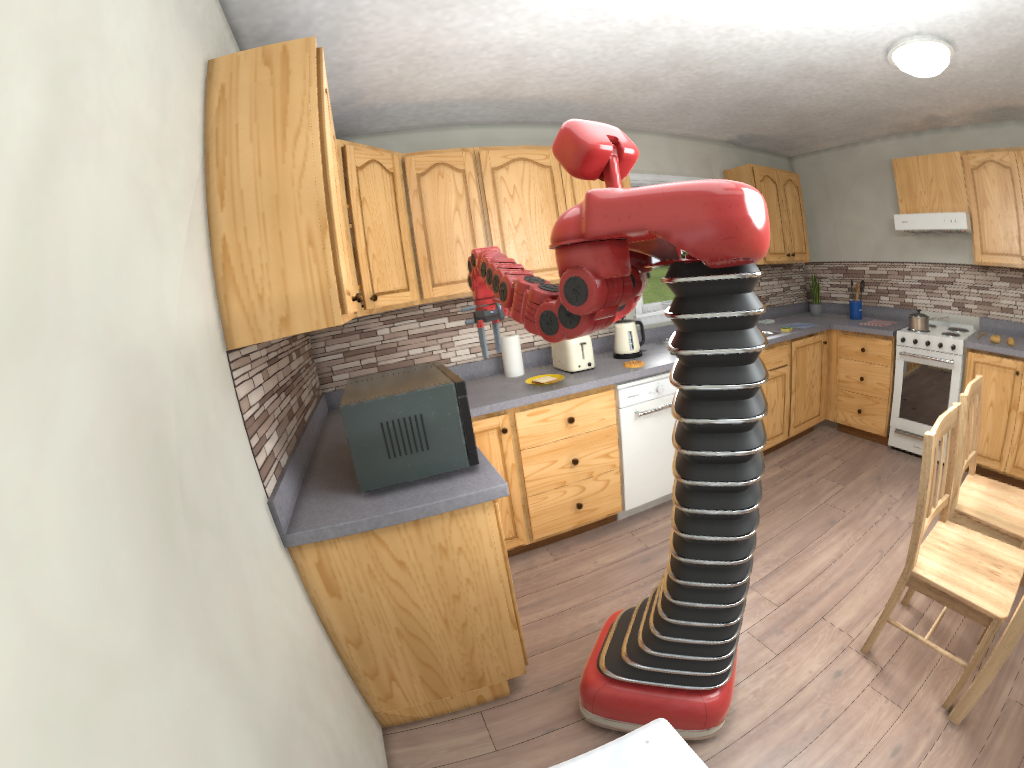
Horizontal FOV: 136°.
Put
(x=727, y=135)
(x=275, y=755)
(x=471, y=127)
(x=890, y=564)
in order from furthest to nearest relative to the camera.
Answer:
1. (x=727, y=135)
2. (x=471, y=127)
3. (x=890, y=564)
4. (x=275, y=755)

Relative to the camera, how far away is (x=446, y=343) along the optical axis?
243.2cm

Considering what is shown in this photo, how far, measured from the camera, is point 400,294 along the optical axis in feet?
6.188

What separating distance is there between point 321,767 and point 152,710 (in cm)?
55.4

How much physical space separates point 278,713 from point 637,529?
2100mm

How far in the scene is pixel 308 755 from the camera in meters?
0.563

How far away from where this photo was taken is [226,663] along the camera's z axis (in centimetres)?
46.5

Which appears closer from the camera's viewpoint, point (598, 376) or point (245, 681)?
point (245, 681)

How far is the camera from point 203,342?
728 millimetres

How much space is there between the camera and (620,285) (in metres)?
0.797

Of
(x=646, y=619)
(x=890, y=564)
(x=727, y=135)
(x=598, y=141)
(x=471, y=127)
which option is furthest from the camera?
(x=727, y=135)

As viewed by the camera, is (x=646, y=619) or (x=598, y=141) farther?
(x=646, y=619)

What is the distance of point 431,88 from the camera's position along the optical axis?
5.499ft

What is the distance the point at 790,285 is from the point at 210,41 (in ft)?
14.039

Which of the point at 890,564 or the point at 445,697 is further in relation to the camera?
the point at 890,564

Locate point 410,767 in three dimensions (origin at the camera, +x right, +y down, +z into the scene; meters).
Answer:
(-0.340, 1.286, 1.008)

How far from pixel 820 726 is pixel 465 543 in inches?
54.04

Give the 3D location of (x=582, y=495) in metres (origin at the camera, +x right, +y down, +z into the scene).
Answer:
(0.372, 0.589, 2.199)

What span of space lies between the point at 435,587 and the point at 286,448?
2.120 ft

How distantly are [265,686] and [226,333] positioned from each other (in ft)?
2.512

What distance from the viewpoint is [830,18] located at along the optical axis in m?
0.920

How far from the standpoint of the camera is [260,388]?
3.581 feet

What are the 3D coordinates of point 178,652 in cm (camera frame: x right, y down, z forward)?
(-43.2, 34.8, 35.9)
